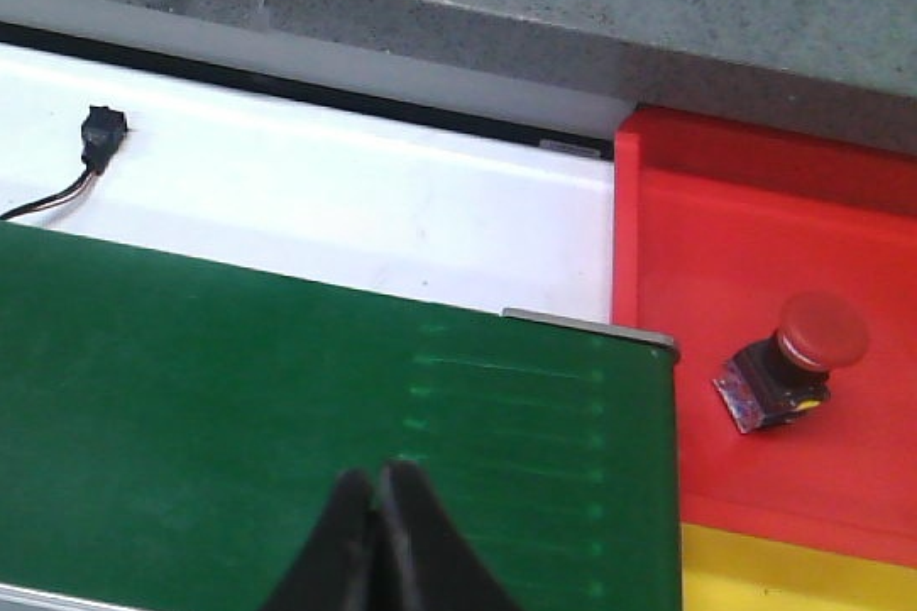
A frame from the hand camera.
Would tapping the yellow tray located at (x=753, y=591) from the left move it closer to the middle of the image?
no

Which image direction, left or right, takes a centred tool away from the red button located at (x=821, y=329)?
left

